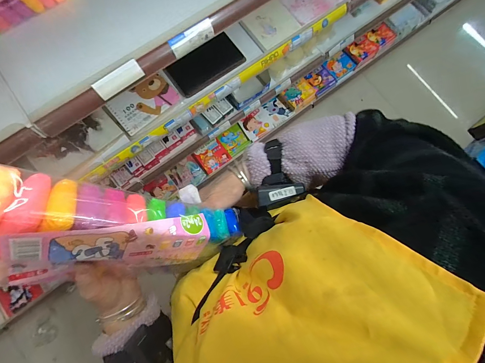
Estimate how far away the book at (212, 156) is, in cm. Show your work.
Edge pixels: (200, 165), (224, 148)
True span ≈ 14.7 cm
Span in pixels = √((224 − 200)² + (165 − 148)²) = 29 px
Focal length ≈ 250 px
Distance from the camera = focal length × true span / span in pixels = 250 × 14.7 / 29 = 126.7 cm
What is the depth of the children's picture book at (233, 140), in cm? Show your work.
Edge pixels: (226, 130), (242, 151)
True span ≈ 13.1 cm
Span in pixels = √((242 − 226)² + (151 − 130)²) = 26 px
Distance from the camera = focal length × true span / span in pixels = 250 × 13.1 / 26 = 126.0 cm
